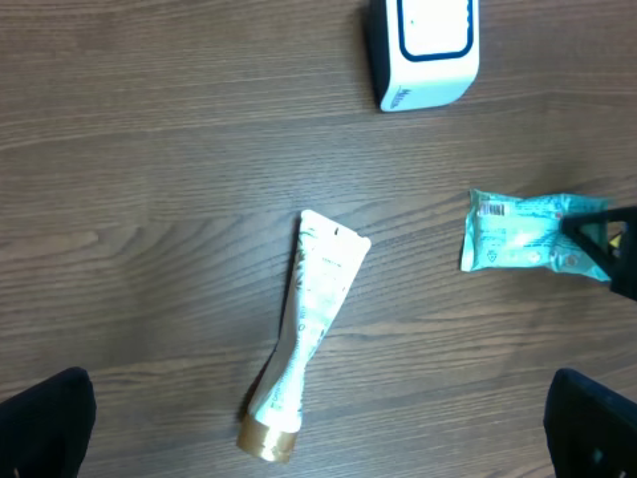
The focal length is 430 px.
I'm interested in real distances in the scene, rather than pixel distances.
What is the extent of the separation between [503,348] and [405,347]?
0.348ft

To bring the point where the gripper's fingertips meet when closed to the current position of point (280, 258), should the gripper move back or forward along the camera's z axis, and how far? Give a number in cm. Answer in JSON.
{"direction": "forward", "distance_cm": 31.8}

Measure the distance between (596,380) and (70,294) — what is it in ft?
1.746

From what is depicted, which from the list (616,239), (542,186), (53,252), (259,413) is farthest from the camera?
(542,186)

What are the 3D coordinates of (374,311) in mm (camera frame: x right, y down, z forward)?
(55, 71, 424)

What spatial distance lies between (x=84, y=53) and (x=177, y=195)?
0.160m

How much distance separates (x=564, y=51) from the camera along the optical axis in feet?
1.603

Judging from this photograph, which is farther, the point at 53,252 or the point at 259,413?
the point at 53,252

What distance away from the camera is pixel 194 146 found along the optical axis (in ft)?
1.339

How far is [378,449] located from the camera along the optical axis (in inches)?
16.22

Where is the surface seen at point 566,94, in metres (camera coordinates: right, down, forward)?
(0.277, -0.162, 0.483)

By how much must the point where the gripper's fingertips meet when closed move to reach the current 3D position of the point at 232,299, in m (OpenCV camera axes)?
(-0.078, 0.022, 0.306)

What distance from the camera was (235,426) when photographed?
0.392 metres

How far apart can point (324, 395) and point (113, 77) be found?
0.360 meters

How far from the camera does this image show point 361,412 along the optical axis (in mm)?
413

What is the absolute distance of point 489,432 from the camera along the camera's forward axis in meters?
0.433

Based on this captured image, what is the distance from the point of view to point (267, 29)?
0.431 m

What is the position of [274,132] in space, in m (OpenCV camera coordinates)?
(-0.044, -0.105, 0.423)

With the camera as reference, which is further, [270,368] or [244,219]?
[244,219]

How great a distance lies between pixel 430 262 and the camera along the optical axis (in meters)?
0.438

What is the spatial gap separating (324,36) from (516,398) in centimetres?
42.0

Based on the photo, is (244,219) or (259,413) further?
(244,219)

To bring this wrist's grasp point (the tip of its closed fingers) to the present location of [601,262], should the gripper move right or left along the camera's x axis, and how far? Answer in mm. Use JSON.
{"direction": "right", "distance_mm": 241}

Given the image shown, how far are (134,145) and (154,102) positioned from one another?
0.148ft

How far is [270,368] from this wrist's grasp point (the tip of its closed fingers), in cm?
30.0

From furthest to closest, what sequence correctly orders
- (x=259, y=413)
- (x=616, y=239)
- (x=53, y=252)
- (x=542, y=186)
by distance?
(x=542, y=186), (x=616, y=239), (x=53, y=252), (x=259, y=413)

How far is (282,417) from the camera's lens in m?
0.345
